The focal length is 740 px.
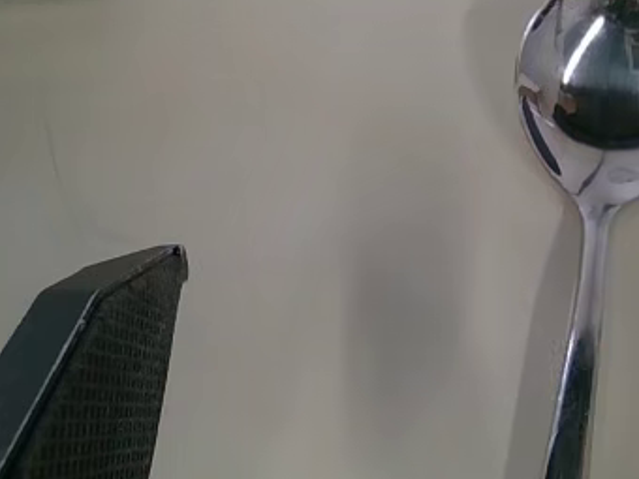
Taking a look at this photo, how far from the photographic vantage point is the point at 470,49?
0.590ft

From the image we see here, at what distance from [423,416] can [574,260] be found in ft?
0.15

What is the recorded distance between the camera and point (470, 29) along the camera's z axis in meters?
0.18

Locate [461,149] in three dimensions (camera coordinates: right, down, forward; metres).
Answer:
(0.033, -0.021, 0.170)

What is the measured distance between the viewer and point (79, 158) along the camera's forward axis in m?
0.18

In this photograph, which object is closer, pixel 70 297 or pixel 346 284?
pixel 70 297

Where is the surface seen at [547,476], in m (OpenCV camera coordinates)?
(0.044, 0.045, 0.142)

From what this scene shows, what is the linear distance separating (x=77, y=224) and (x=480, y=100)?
0.322 feet

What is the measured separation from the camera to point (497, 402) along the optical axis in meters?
0.15

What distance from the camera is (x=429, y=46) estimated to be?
182 mm

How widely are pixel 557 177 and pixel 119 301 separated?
113mm

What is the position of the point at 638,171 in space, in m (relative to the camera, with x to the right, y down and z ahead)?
(0.068, -0.015, 0.157)

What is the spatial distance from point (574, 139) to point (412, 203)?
1.51 inches

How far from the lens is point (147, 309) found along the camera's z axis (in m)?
0.09

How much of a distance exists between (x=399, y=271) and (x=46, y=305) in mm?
97

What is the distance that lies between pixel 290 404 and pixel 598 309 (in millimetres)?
66

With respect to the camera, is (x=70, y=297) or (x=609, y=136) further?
(x=609, y=136)

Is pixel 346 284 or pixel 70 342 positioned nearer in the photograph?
pixel 70 342

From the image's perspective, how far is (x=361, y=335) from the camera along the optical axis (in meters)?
0.16

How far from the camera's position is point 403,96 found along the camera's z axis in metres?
0.18

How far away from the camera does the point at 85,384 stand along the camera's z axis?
0.07 meters
